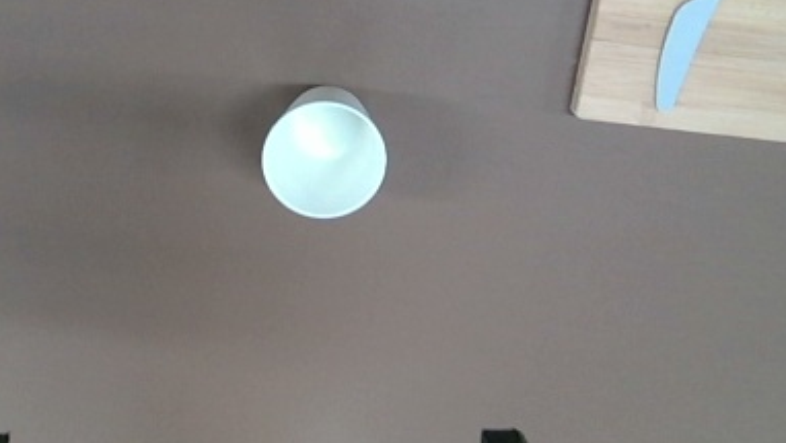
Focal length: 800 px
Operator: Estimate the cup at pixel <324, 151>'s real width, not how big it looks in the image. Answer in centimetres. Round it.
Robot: My estimate is 9 centimetres.
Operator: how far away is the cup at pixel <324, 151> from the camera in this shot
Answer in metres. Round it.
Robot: Estimated at 0.56 metres.
